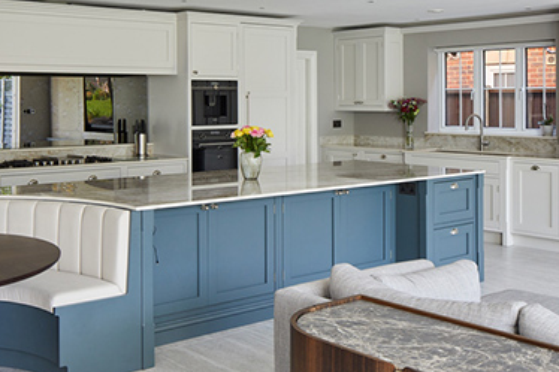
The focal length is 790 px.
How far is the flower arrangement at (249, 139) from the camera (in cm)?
510.0
